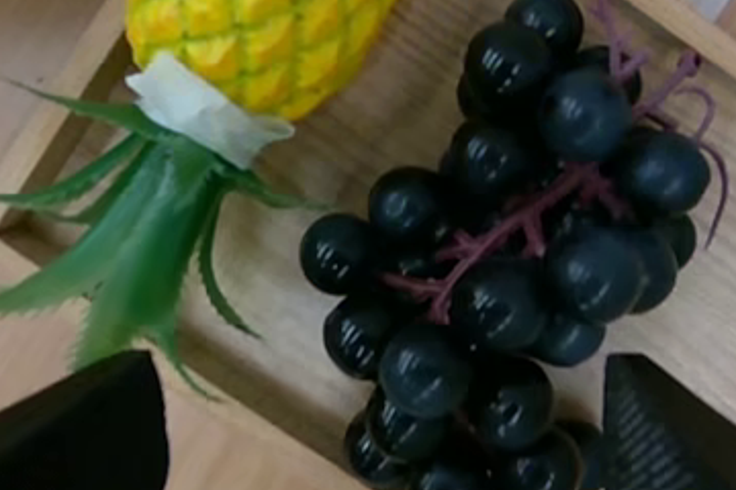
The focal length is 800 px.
Does the left side of the frame lie nearer to the grapes at <510, 286> than the right side does?
No

If the robot shifts sideways to the camera's left, does it go toward or away from the grapes at <510, 286>?
Away from

